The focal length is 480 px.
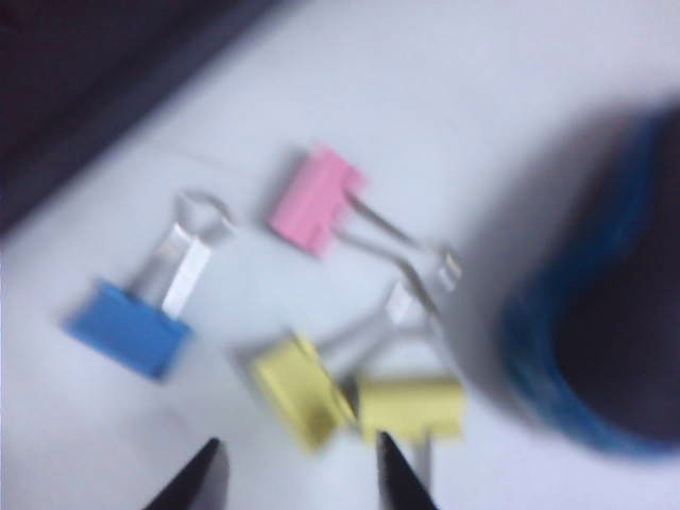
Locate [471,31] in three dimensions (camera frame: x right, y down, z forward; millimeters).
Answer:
(34, -63, 136)

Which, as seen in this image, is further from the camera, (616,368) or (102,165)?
(102,165)

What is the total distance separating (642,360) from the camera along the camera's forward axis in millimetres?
96

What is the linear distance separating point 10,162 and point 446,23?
11.7cm

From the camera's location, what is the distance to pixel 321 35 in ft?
0.442

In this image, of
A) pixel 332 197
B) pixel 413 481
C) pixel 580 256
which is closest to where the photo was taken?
pixel 413 481

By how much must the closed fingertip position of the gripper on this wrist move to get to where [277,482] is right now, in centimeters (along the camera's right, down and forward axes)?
(-0.9, 2.0, 2.9)

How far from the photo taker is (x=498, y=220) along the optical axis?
0.131 m

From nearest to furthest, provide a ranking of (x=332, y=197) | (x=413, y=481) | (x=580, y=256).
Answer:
1. (x=413, y=481)
2. (x=580, y=256)
3. (x=332, y=197)

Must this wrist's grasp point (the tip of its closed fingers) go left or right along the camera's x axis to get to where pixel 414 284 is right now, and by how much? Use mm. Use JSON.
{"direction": "right", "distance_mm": 27}

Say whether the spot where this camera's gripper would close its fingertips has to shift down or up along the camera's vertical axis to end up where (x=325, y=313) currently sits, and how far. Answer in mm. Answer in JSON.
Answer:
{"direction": "up", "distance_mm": 23}

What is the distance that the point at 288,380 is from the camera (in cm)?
12.1

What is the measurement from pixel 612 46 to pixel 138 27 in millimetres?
126

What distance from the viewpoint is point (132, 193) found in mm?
129

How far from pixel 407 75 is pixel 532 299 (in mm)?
70

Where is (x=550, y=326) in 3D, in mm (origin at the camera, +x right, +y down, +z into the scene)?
(44, 15, 104)

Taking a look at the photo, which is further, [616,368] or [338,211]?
[338,211]

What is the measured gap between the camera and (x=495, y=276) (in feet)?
0.426

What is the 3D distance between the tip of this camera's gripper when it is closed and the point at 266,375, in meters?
0.029

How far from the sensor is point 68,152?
11.6 centimetres

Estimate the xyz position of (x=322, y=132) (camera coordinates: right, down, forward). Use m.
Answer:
(-0.007, -0.034, 0.132)

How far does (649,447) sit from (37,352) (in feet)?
0.481

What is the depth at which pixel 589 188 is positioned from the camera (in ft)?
0.436

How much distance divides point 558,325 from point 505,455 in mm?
44

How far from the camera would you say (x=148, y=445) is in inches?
4.88

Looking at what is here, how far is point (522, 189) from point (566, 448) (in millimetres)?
69
